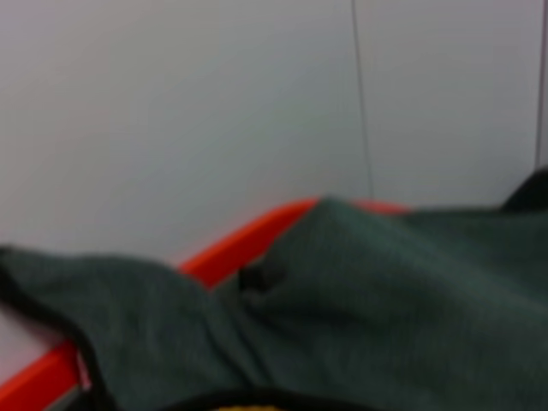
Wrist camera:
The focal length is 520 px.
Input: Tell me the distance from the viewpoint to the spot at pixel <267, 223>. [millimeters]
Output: around 369 millimeters
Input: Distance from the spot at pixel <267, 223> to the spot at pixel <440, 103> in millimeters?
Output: around 264 millimeters
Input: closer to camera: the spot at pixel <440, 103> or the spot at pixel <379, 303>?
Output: the spot at pixel <379, 303>
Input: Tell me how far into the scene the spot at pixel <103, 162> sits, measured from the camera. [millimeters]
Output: around 285 millimeters
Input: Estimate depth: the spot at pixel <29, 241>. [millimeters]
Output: around 266 millimeters
